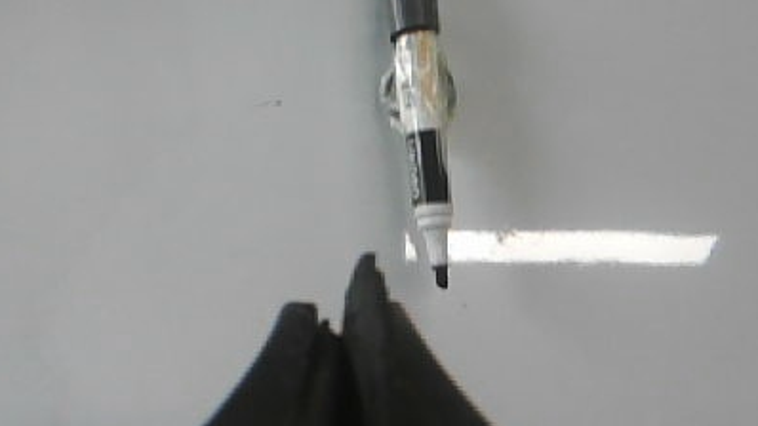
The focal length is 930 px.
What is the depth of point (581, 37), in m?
0.38
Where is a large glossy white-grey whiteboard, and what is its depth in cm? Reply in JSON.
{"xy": [59, 8], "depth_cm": 38.5}
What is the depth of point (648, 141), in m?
0.38
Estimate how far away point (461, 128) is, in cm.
37.7
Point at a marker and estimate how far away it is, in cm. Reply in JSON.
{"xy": [423, 78], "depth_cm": 35.6}
